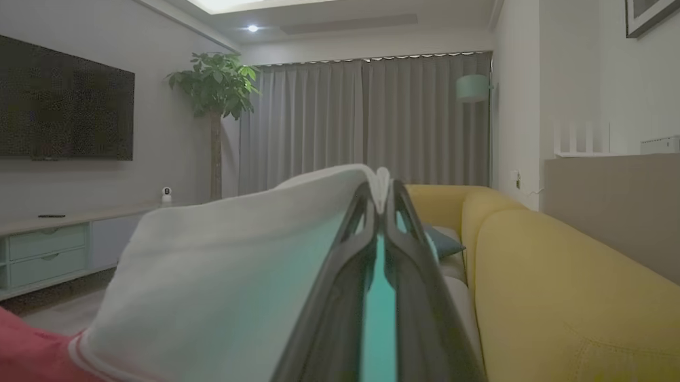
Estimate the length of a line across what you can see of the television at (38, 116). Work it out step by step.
Actual span ~ 73.3 cm
Opposite edges: (38, 160), (39, 45)
Span in pixels = sqrt((39 - 38)**2 + (160 - 45)**2) = 115 px
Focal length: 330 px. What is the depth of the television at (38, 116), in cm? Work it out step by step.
Distance from the camera = focal length * actual span / span in pixels = 330 * 73.3 / 115 = 210.3 cm
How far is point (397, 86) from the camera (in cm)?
384.6
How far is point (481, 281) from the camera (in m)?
1.147
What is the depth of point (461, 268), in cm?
169.7
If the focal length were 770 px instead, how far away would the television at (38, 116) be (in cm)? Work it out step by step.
Distance from the camera = focal length * actual span / span in pixels = 770 * 73.3 / 115 = 490.8 cm
